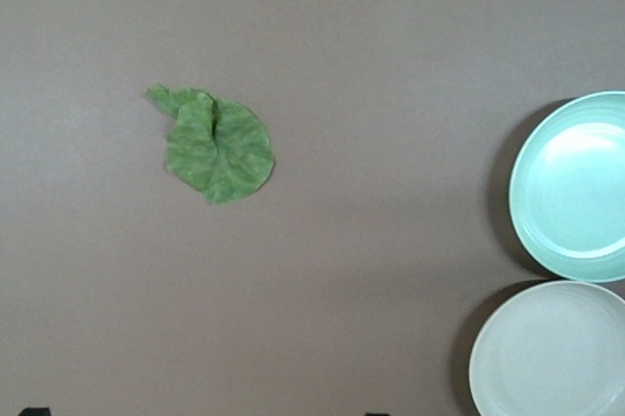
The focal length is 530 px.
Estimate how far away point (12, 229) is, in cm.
57.2
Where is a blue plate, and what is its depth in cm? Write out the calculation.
Pixel: (594, 171)
Edges: (591, 94), (591, 281)
Apparent span = 281 − 94 = 187 px
True span ≈ 19.5 cm
Depth = focal length × true span ÷ apparent span = 530 × 19.5 ÷ 187 = 55.3 cm
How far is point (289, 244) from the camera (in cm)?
57.6
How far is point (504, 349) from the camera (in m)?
0.585
